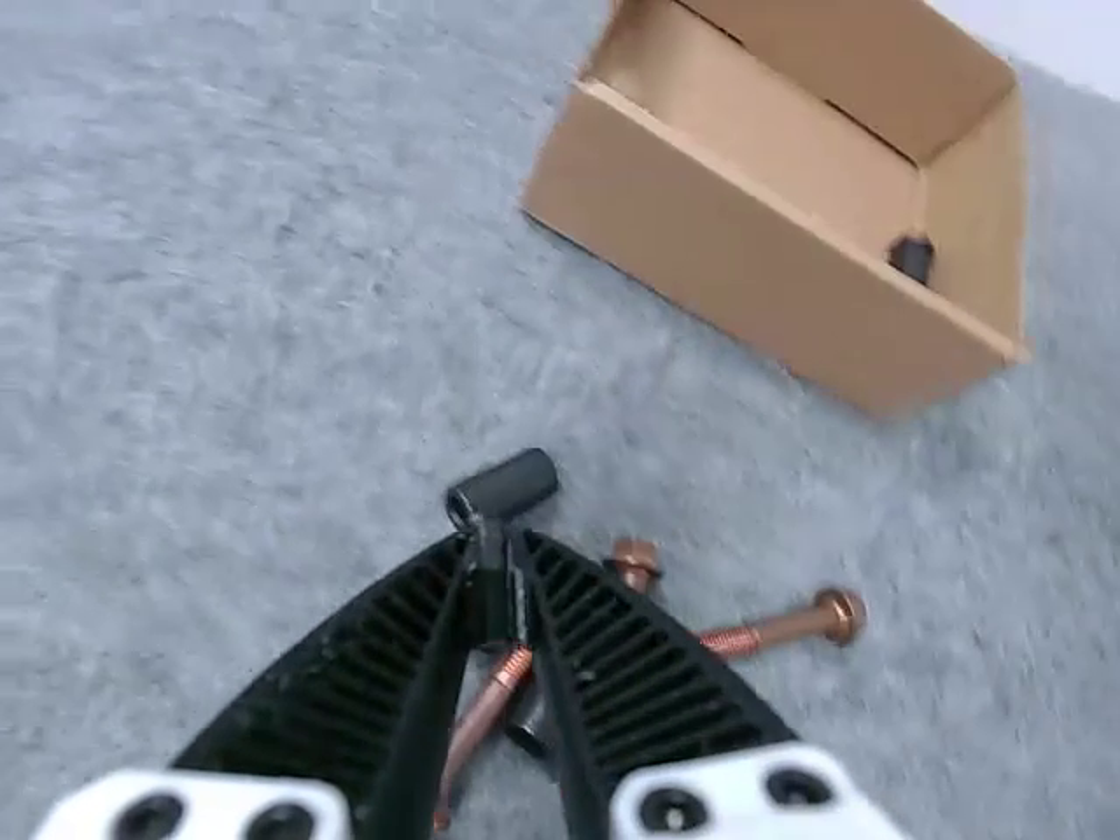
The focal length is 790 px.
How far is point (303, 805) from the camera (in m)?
0.072
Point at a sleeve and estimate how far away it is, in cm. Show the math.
Position in the image: (503, 485)
Endpoints: (450, 517), (556, 467)
Span in the image = √((556 − 450)² + (517 − 467)²) = 117 px
Real span ≈ 3.8 cm
Depth = focal length × real span ÷ span in the image = 790 × 3.8 ÷ 117 = 25.7 cm
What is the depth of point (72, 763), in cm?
19.8
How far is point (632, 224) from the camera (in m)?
0.296
